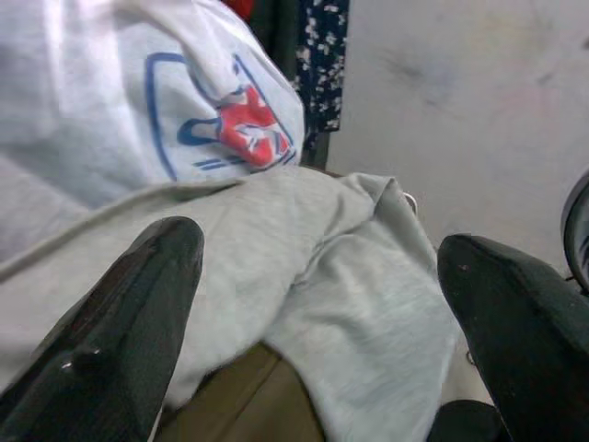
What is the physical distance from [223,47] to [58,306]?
20.8 centimetres

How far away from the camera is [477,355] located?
0.286ft

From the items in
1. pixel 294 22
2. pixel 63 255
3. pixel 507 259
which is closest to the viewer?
pixel 507 259

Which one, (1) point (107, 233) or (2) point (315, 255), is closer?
(1) point (107, 233)

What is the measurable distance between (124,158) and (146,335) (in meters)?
0.196

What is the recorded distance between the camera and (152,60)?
0.804ft

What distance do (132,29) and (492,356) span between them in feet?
0.881

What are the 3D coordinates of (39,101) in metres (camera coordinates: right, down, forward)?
(-0.152, -0.071, 0.217)

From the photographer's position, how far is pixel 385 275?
249 millimetres

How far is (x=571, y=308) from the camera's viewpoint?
0.211ft

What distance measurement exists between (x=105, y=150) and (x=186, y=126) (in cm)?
5.8

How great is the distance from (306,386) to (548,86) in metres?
1.302

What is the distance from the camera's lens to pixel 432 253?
283 millimetres

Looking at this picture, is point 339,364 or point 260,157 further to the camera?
point 260,157

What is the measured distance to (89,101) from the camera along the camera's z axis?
22.4 centimetres

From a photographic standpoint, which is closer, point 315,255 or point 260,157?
point 315,255

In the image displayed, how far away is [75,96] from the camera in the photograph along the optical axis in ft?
0.726

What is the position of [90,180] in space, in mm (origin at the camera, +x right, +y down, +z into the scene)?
(-127, -27, 228)

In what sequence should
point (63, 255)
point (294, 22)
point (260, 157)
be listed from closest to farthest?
point (63, 255), point (260, 157), point (294, 22)

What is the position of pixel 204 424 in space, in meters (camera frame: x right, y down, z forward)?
(-0.042, 0.090, 0.168)

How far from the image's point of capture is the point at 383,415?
230mm

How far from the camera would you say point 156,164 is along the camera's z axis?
0.251 m

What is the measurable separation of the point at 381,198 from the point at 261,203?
11.9cm
